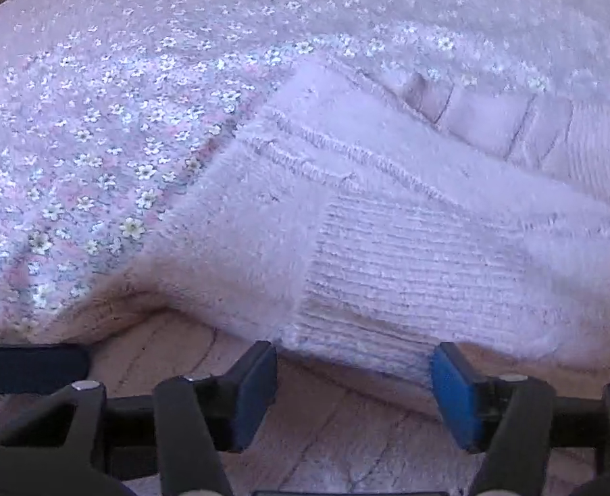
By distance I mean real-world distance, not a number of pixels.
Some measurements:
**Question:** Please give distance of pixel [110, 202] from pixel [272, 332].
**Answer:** 12.0 centimetres

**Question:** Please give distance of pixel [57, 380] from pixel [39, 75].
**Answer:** 29.1 centimetres

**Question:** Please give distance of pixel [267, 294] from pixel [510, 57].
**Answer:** 24.6 centimetres

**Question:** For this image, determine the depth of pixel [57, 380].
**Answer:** 17.2 centimetres

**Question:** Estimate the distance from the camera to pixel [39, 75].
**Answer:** 35.5 centimetres

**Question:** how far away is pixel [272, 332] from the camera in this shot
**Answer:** 17.6 centimetres

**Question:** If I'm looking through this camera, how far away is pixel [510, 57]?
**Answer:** 31.0 centimetres

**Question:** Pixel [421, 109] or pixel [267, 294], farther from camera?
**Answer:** pixel [421, 109]

